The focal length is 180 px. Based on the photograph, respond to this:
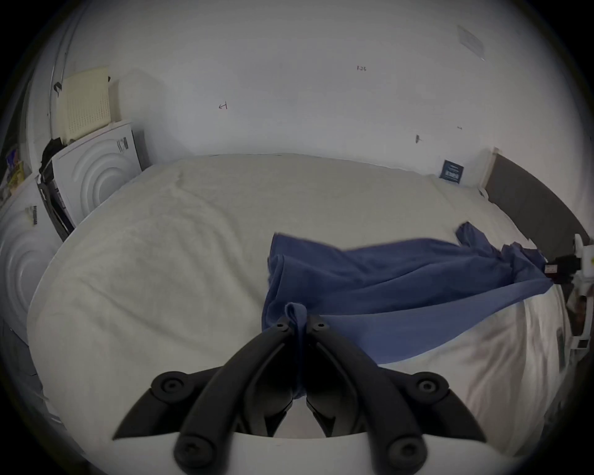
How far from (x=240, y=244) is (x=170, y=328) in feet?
0.556

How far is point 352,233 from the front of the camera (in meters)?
0.318

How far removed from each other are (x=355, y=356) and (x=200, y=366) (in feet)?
0.582

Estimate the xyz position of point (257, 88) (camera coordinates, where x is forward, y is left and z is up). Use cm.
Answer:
(60.7, 18.3, 69.2)

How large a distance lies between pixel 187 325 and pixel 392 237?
0.368 metres

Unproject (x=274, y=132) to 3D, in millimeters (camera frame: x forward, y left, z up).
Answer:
(748, 109, 509)

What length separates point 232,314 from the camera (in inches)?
7.56

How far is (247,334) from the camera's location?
6.93 inches

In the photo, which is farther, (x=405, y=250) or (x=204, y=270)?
(x=405, y=250)

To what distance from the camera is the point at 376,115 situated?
2.091 ft

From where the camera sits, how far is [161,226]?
31.0cm

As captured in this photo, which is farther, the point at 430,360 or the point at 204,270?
the point at 204,270

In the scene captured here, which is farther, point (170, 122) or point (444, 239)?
point (170, 122)

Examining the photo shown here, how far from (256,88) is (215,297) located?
871mm

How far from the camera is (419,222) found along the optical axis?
0.363 metres

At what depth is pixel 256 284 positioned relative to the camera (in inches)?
8.92

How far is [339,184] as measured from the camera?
0.491 meters
